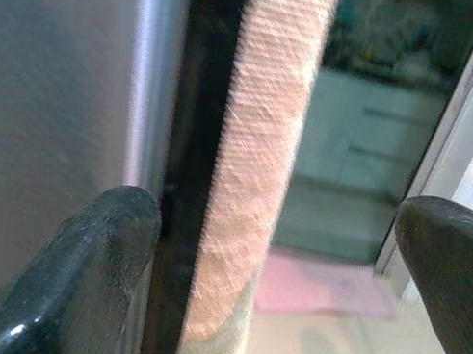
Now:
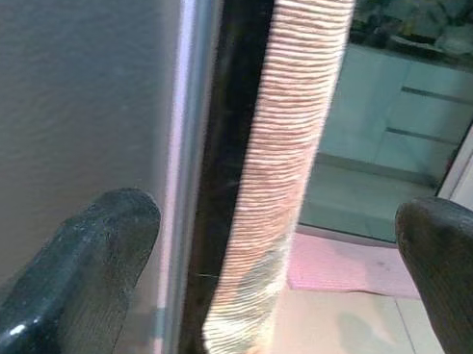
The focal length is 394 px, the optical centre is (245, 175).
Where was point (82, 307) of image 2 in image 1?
on the gripper
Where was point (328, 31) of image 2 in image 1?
moved
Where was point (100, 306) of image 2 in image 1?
on the gripper
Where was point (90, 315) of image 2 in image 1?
on the gripper
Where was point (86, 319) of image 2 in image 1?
on the gripper
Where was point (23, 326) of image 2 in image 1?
on the gripper
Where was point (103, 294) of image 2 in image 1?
on the gripper
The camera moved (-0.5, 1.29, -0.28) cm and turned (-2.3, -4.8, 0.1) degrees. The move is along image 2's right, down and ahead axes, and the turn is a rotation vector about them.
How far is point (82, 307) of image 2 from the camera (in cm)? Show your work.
Same point in image 1: it moves with the camera, so can't triangulate
Estimated depth ≈ 6.3 cm
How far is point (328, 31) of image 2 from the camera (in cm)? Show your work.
Same point in image 1: it moved, so can't triangulate
Estimated depth ≈ 9.8 cm
